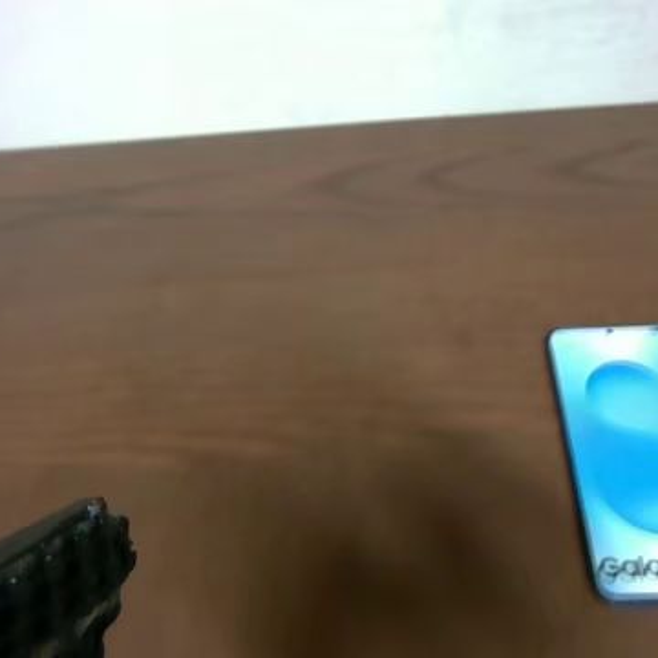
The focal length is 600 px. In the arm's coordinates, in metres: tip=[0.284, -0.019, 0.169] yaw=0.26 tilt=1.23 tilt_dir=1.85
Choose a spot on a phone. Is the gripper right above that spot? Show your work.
Phone: at (642, 448)
Where the gripper would land: below the picture
Error right in the picture: about 0.109 m
Error up in the picture: about 0.127 m
Picture right, in the arm's axes = (cos(yaw), sin(yaw)) = (cos(0.26), sin(0.26)) = (0.966, 0.257)
Picture up, in the arm's axes = (-sin(yaw), cos(yaw)) = (-0.257, 0.966)
Move = error right * picture right + error up * picture up = 0.109 * (0.966, 0.257) + 0.127 * (-0.257, 0.966) = (0.073, 0.151) m
Goal = tip + move = (0.284, -0.019) + (0.073, 0.151) = (0.357, 0.132) m
Distance to move = sqrt(0.073^2 + 0.151^2) = 0.168 m
Lined up (within 0.02 m)? 0.168 >= 0.02, so no
